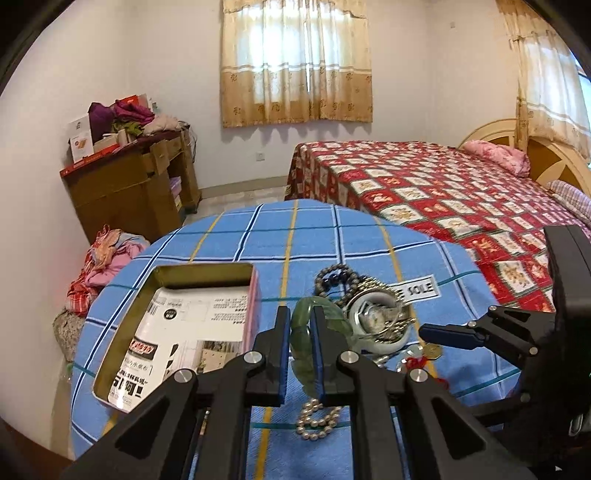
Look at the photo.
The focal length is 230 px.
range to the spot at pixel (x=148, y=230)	106.9 centimeters
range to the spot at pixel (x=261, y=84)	161.7 centimeters
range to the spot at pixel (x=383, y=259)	31.8 centimeters
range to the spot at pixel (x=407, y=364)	19.0 centimeters
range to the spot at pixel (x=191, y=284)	28.8 centimeters
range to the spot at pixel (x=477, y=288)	23.1 centimeters
